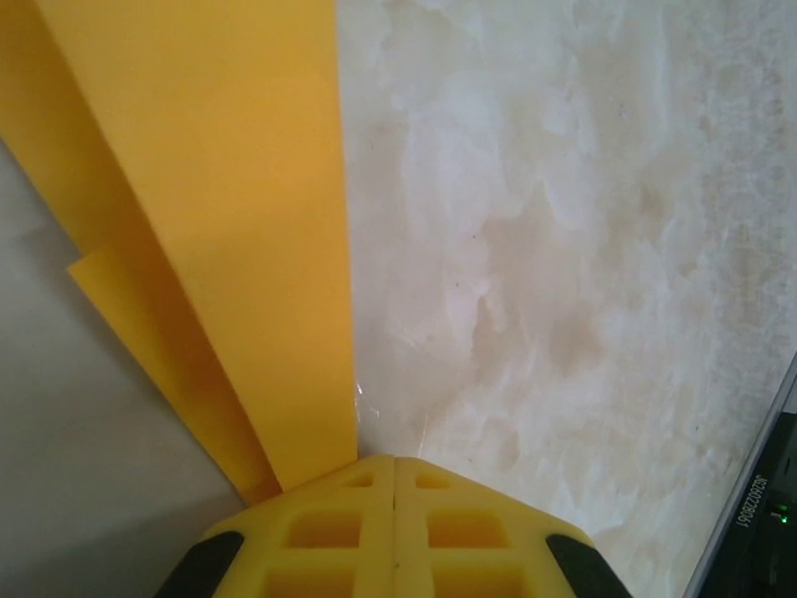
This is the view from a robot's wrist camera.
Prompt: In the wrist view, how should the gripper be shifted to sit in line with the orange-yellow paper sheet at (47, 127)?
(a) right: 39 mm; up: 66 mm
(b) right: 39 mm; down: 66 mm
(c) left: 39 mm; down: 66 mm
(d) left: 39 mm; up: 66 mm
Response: d

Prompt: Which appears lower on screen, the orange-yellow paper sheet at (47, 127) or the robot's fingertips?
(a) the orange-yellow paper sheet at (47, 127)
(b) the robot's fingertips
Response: b

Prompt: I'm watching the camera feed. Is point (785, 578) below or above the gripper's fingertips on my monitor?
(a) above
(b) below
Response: b

